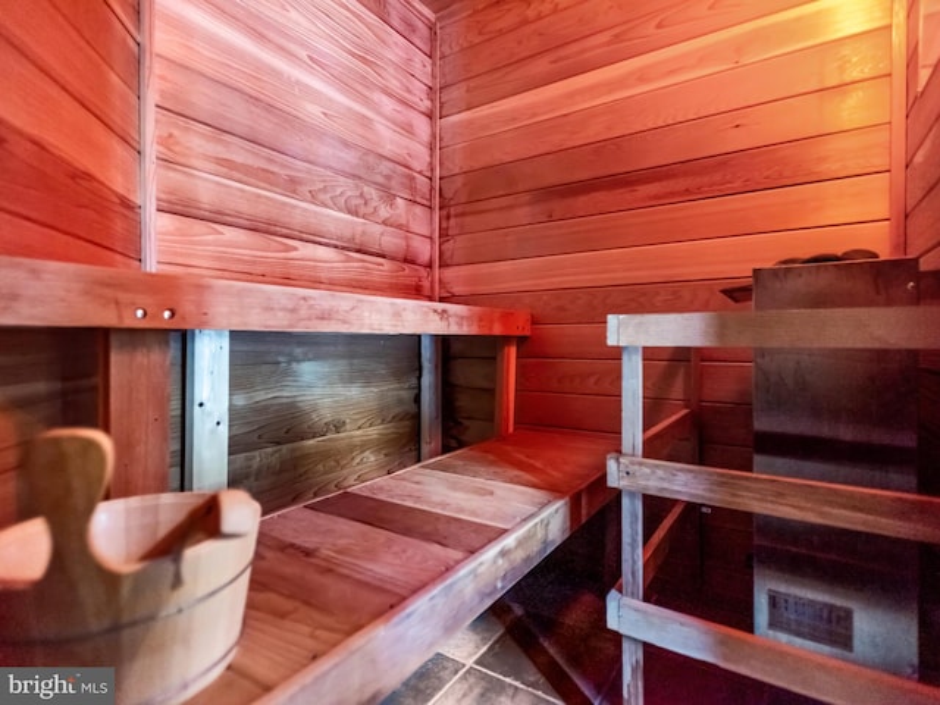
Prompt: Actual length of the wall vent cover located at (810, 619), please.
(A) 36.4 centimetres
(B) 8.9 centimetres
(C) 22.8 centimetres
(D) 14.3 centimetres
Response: D

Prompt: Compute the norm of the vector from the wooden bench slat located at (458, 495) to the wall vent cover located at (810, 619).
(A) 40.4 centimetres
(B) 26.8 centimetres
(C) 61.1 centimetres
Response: C

